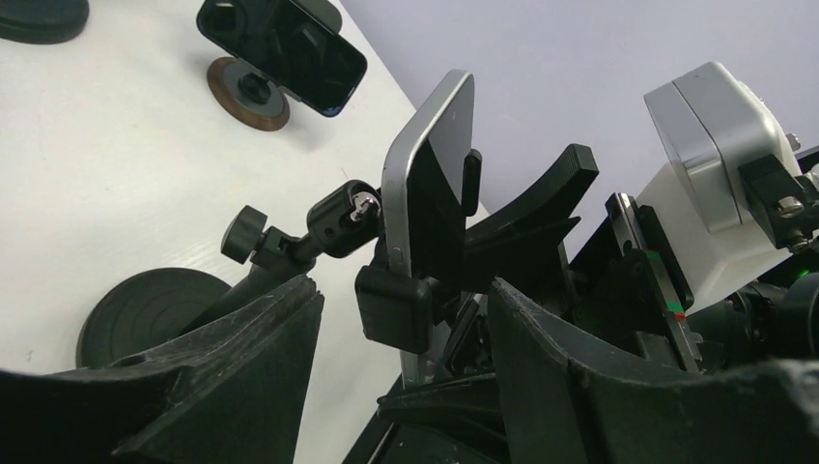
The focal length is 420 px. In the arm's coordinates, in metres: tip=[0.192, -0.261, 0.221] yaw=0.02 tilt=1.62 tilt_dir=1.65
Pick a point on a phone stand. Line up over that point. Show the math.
Phone stand: pixel (248, 96)
Going straight down, the gripper lands at: (401, 282)
Offset right in the image ≈ -0.057 m
Offset up in the image ≈ 0.318 m
Image right, in the arm's axes = (cos(yaw), sin(yaw)) = (cos(0.02), sin(0.02)) = (1.000, 0.020)
Image up, in the arm's axes = (-sin(yaw), cos(yaw)) = (-0.020, 1.000)
Move = offset right · image right + offset up · image up = -0.057 · (1.000, 0.020) + 0.318 · (-0.020, 1.000) = (-0.063, 0.317) m
Goal = tip + move = (0.192, -0.261) + (-0.063, 0.317) = (0.129, 0.056) m
Distance to move = √((-0.063)² + 0.317²) = 0.323 m
Lined up to begin with (within 0.02 m)? 0.323 ≥ 0.02, so no
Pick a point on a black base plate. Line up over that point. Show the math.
Black base plate: pixel (152, 304)
Going straight down, the gripper lands at: (401, 282)
Offset right in the image ≈ -0.044 m
Offset up in the image ≈ 0.064 m, ignoring height (the point only appears below the landing spot because of the viewpoint)
Image right, in the arm's axes = (cos(yaw), sin(yaw)) = (cos(0.02), sin(0.02)) = (1.000, 0.020)
Image up, in the arm's axes = (-sin(yaw), cos(yaw)) = (-0.020, 1.000)
Move = offset right · image right + offset up · image up = -0.044 · (1.000, 0.020) + 0.064 · (-0.020, 1.000) = (-0.045, 0.063) m
Goal = tip + move = (0.192, -0.261) + (-0.045, 0.063) = (0.147, -0.198) m
Distance to move = √((-0.045)² + 0.063²) = 0.077 m
Lined up to begin with (within 0.02 m)? 0.077 ≥ 0.02, so no
